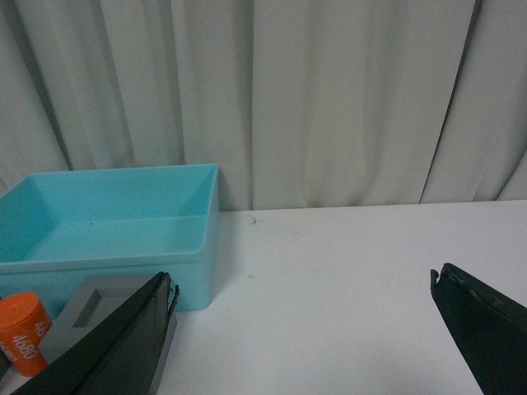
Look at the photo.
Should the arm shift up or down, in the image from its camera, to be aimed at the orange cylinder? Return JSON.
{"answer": "down"}
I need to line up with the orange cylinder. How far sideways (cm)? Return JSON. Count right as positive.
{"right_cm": -24.0}
